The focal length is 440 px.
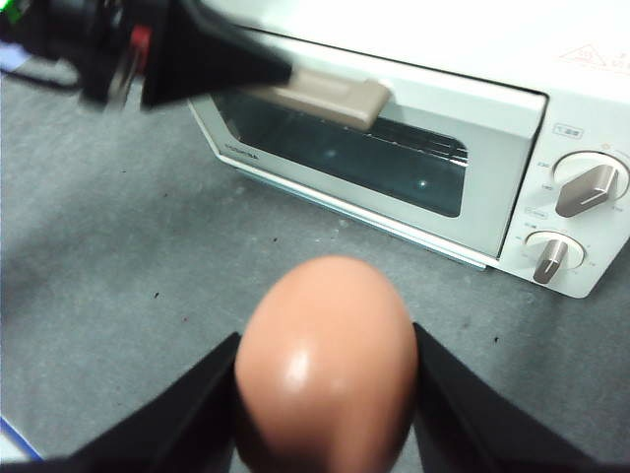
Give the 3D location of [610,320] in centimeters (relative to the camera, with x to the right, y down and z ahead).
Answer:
(22.1, 6.6, 34.2)

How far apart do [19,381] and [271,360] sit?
413 mm

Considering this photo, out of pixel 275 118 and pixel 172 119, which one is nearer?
pixel 275 118

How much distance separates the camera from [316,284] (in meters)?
0.099

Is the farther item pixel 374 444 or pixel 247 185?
pixel 247 185

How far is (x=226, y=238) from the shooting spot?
444 millimetres

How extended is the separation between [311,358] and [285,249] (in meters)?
0.342

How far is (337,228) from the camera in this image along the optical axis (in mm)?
430

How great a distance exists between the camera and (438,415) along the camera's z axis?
0.275ft

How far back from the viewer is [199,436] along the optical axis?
78 millimetres

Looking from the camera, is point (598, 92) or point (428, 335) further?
point (598, 92)

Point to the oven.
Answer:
(414,149)

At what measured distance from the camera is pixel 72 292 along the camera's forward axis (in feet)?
1.435

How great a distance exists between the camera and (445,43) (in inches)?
9.31

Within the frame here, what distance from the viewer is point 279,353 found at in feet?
0.291

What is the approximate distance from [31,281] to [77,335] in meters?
0.093

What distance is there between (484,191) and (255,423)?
248 millimetres

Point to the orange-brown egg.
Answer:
(325, 359)

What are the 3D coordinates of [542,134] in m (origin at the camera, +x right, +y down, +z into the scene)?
(0.114, -0.052, 0.232)

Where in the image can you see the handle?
[336,99]
